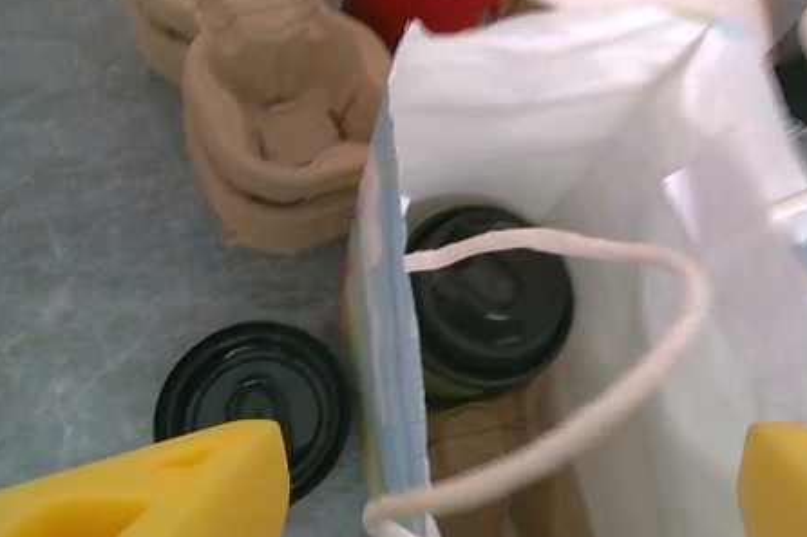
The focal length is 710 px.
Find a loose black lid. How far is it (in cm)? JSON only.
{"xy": [256, 400], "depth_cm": 35.7}
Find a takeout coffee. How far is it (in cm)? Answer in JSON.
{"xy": [487, 299], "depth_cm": 32.0}
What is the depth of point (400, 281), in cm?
17.6
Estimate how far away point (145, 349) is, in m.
0.39
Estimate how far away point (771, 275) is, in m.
0.23
